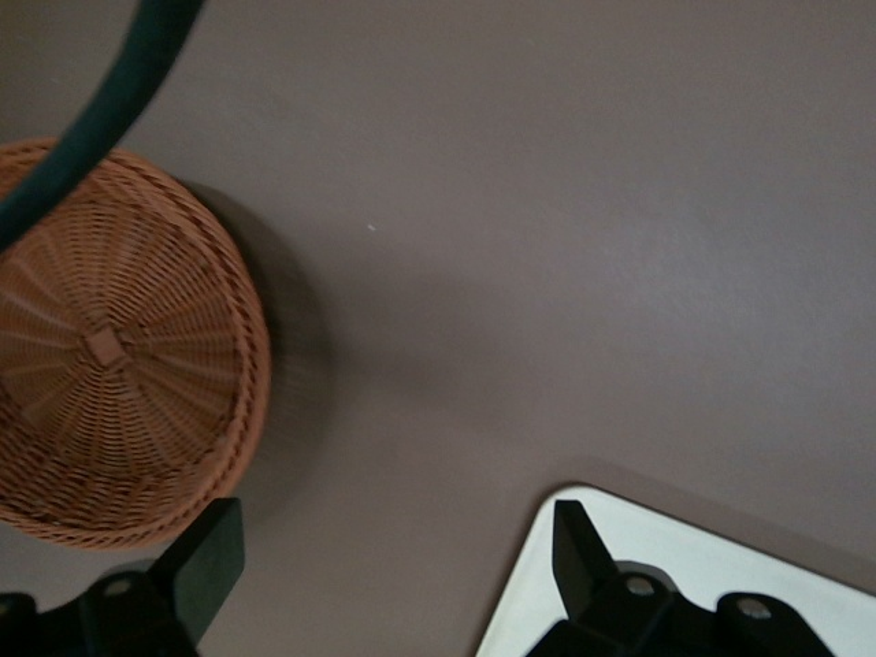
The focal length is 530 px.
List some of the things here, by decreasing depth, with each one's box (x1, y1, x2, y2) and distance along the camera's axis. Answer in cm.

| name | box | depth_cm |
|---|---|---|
| brown wicker basket | [0, 151, 270, 549] | 40.3 |
| white board | [476, 486, 876, 657] | 38.6 |

